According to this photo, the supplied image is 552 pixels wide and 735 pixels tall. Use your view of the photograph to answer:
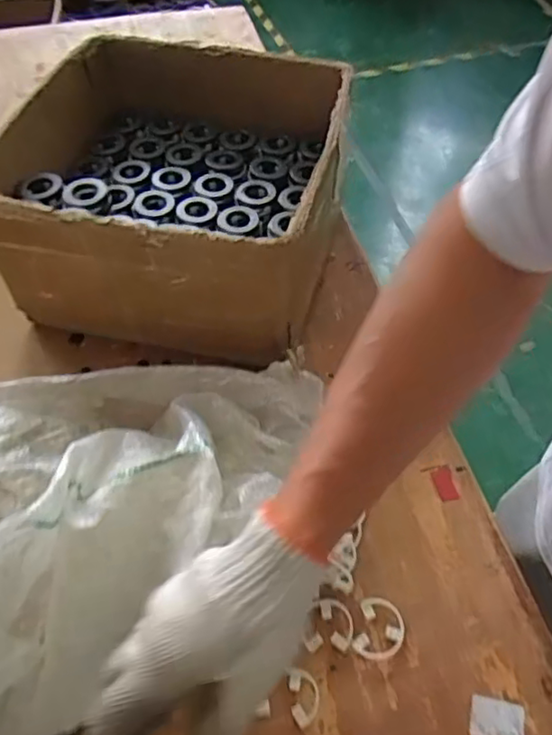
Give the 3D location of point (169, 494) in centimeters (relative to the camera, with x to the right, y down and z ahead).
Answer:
(-8.0, 9.7, 46.4)

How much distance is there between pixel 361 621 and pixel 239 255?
0.324 meters

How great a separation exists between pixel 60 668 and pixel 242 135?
0.610 meters

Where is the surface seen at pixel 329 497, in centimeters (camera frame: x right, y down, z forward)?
(3.0, 7.2, 33.2)

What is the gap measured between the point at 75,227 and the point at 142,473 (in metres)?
0.238

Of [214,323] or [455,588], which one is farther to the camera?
[214,323]

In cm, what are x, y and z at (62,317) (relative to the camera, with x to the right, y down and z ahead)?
(-22.7, -5.0, 67.6)

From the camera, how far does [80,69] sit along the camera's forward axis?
0.745 m

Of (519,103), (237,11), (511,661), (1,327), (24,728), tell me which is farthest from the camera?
(237,11)

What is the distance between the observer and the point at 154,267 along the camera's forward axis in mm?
568

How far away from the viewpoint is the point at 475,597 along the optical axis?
0.504m

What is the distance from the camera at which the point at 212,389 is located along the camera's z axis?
55.7 cm

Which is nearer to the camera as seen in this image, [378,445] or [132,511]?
[378,445]

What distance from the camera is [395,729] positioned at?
1.457 ft

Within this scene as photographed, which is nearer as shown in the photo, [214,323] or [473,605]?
[473,605]

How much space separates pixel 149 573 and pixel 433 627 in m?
0.236

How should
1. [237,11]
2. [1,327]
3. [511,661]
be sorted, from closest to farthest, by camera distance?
[511,661] < [1,327] < [237,11]

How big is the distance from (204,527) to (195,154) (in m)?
0.492

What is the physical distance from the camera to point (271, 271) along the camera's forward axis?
55.3cm

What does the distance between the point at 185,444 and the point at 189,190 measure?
35.4 cm

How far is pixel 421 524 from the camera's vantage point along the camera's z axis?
55.3 cm

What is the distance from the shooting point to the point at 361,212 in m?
2.075

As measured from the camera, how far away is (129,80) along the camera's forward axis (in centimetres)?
76.9
